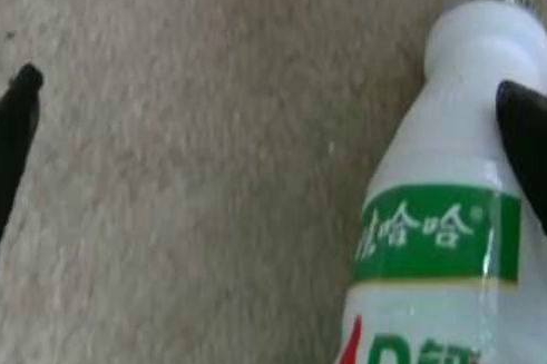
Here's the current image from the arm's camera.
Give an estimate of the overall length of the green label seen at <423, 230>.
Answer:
0.031 m.
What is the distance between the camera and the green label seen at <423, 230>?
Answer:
0.110 m.
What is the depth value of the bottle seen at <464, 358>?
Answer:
0.097 m.
